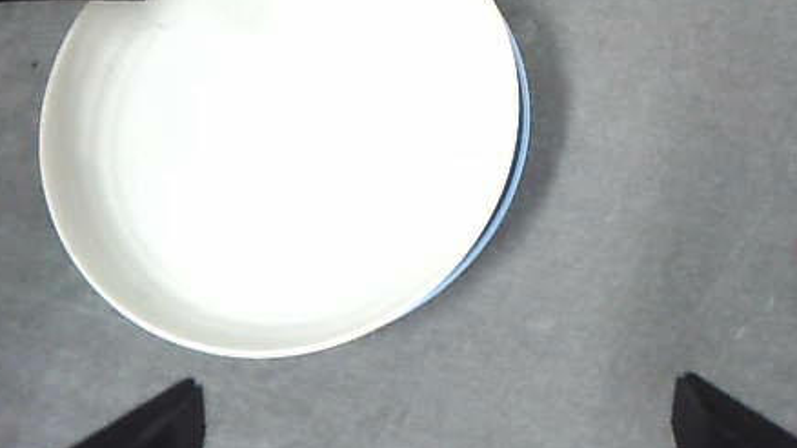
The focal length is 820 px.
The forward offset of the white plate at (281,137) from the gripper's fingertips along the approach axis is 25.4 centimeters.
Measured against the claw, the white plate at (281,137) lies left.
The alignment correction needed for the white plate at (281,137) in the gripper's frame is 7.2 centimeters to the left and 3.3 centimeters down.
